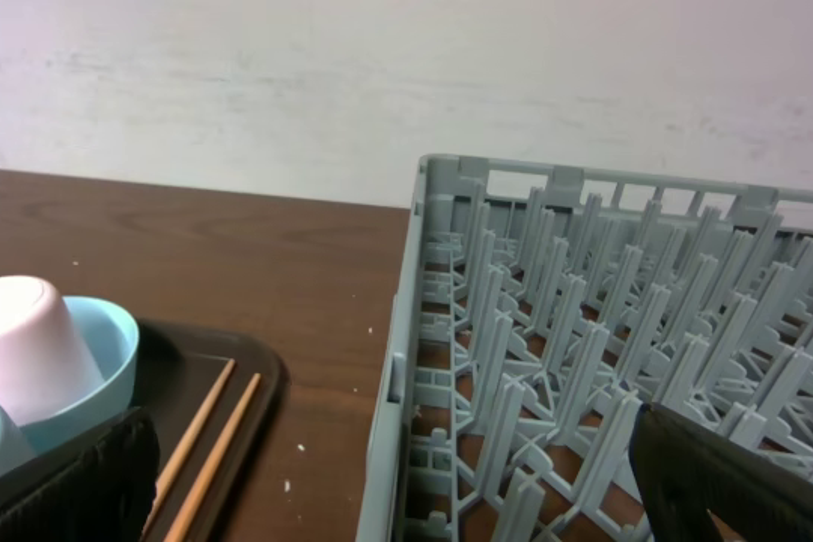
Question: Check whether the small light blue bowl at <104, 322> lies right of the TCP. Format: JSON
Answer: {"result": false}

